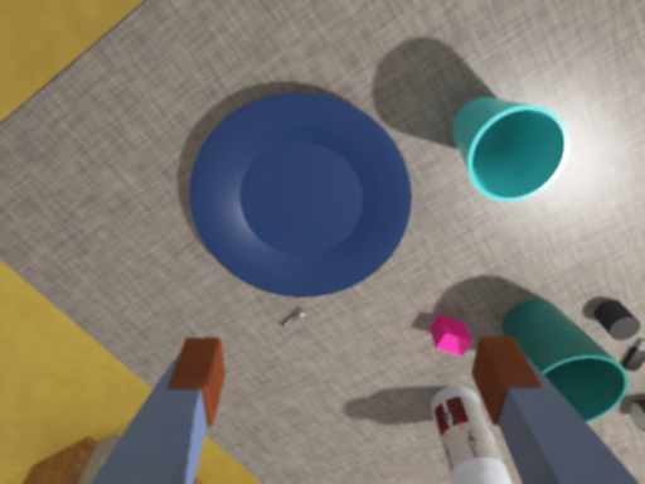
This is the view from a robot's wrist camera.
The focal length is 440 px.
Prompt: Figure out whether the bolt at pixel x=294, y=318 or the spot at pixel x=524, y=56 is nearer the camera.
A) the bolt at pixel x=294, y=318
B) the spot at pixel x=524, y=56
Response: B

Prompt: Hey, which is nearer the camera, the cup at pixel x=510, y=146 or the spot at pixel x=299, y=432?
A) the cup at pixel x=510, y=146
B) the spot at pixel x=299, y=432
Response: A

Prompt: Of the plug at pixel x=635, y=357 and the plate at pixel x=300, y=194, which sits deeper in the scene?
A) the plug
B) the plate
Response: A

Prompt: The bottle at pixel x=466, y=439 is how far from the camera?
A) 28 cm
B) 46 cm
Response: B

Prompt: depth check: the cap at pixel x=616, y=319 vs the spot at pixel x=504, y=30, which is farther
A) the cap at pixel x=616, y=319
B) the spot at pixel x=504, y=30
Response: A

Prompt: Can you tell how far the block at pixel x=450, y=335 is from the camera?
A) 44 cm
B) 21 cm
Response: A

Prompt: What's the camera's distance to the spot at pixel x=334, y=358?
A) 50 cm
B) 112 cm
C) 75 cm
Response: A

